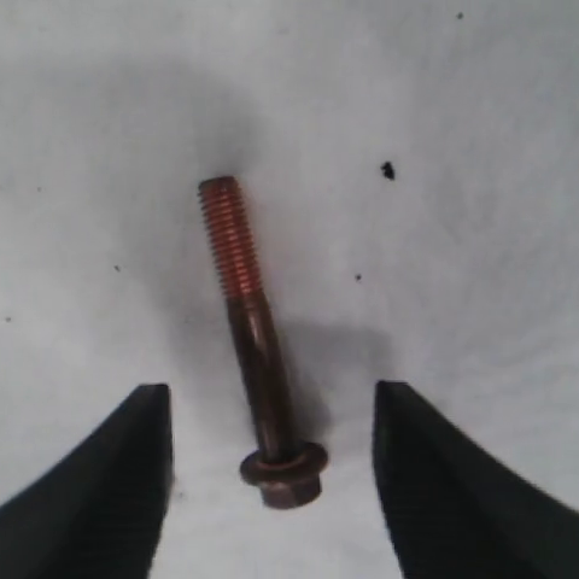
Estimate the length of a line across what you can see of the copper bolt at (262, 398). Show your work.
Actual span ≈ 7.2 cm
Endpoints: (201, 211), (297, 505)
Span in pixels = √((297 − 201)² + (505 − 211)²) = 309 px
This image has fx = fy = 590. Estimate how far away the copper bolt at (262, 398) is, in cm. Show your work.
Depth = focal length × actual span / span in pixels = 590 × 7.2 / 309 = 13.7 cm
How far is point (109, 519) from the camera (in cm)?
7.9
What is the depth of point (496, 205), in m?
0.13
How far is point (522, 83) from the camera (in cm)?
12.3
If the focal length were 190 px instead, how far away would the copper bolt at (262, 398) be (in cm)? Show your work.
Depth = focal length × actual span / span in pixels = 190 × 7.2 / 309 = 4.4 cm
